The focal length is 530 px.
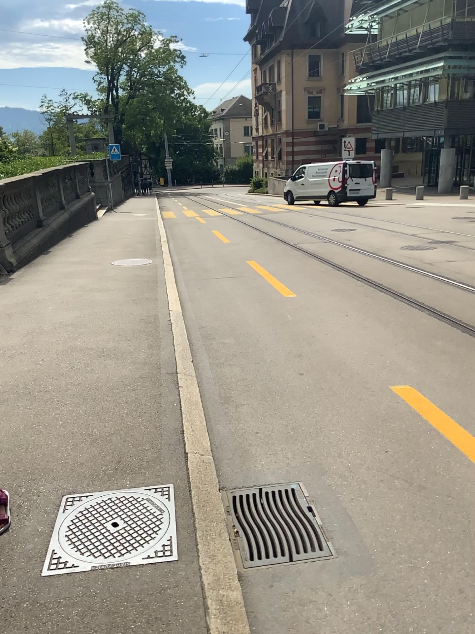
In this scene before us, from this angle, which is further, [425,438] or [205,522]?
[425,438]

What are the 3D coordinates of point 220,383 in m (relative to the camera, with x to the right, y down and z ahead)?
(-0.12, 0.54, 3.85)

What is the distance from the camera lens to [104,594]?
187 centimetres

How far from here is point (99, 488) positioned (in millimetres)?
2479

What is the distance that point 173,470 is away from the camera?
2623 mm

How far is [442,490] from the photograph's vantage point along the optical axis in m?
2.54

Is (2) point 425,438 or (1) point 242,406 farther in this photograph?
(1) point 242,406

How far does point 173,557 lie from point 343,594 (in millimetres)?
658

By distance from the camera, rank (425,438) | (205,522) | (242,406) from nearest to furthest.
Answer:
(205,522) → (425,438) → (242,406)

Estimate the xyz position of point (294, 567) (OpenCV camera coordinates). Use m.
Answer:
(0.23, 1.02, 2.09)

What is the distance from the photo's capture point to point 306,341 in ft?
15.1

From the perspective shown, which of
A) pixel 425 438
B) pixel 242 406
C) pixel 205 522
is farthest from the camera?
pixel 242 406

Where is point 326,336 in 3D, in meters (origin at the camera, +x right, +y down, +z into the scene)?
(0.80, 0.24, 4.69)

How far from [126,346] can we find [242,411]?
154 centimetres

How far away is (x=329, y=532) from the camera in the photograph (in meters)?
2.29

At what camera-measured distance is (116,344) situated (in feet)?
15.1

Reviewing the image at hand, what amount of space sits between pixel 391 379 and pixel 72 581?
8.64ft

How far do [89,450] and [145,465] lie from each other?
37 centimetres

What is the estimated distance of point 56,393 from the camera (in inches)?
141

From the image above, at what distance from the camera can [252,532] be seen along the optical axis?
2.31 meters

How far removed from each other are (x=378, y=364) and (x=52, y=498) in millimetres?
2613

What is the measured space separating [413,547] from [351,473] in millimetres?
579
